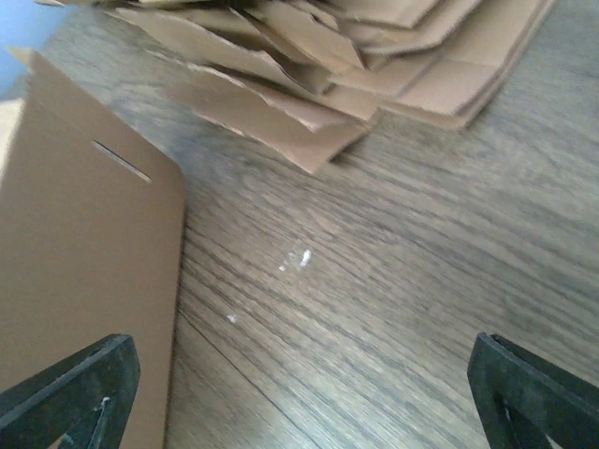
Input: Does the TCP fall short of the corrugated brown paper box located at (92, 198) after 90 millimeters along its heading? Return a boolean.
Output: True
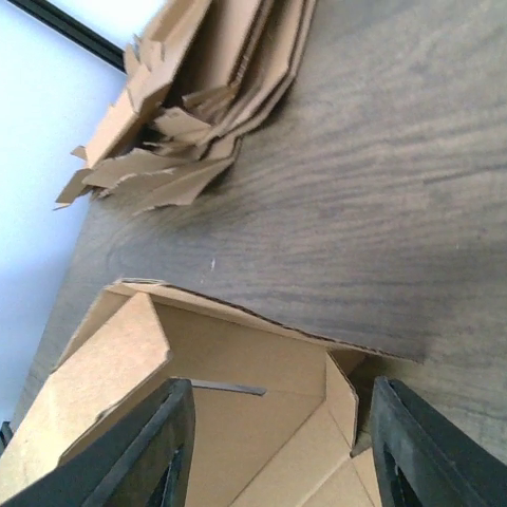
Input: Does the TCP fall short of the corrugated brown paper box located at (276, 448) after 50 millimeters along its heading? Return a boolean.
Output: True
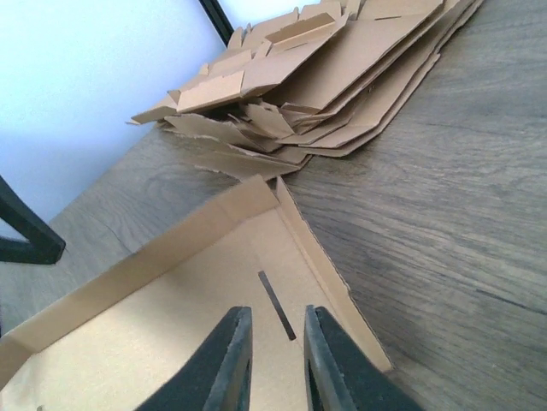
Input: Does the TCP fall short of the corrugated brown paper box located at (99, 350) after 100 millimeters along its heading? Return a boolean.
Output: True
